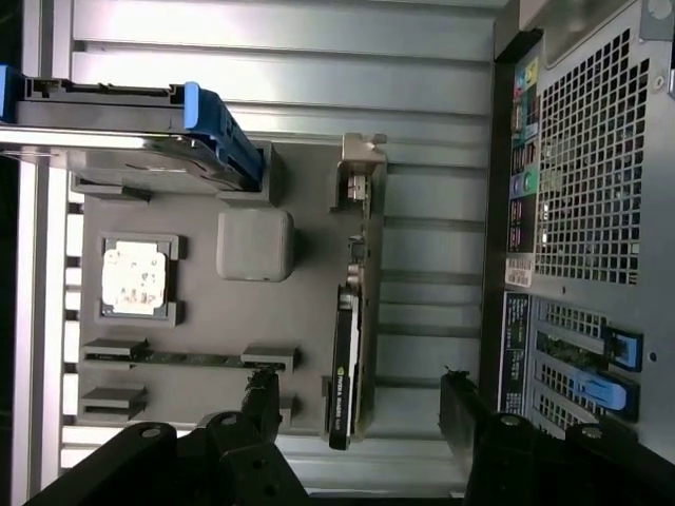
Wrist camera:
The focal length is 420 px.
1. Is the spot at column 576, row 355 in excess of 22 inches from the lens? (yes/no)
No
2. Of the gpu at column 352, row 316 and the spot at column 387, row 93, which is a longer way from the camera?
The more distant is the spot at column 387, row 93.
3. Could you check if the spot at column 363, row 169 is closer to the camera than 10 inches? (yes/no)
Yes
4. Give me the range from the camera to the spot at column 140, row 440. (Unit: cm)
Its depth is about 8.9 centimeters.
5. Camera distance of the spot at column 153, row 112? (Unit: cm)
Roughly 15.2 centimeters from the viewpoint.
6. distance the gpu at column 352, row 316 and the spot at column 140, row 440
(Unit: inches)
Just about 5.9 inches.
